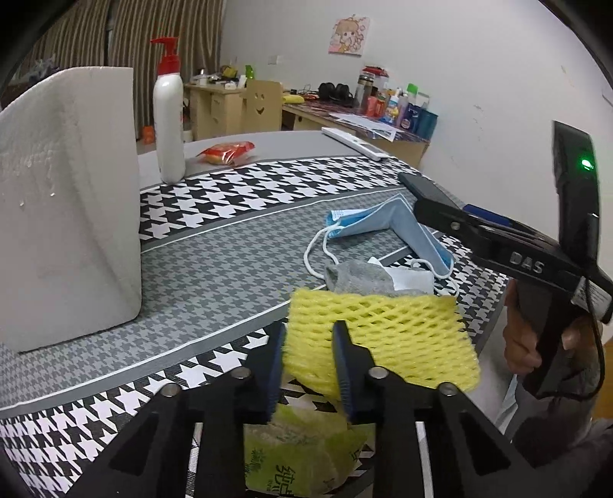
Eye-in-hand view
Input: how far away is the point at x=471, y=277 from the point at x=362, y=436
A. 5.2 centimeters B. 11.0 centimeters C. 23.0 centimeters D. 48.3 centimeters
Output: C
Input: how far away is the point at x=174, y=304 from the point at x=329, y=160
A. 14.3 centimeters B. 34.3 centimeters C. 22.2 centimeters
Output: B
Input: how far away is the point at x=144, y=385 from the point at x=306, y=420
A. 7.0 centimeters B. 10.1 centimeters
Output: B
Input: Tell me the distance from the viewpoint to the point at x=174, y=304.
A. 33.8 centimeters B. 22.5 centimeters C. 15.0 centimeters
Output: C
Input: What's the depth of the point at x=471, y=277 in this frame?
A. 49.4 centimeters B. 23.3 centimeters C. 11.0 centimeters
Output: B
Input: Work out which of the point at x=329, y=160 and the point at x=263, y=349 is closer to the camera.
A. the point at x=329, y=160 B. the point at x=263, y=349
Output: B
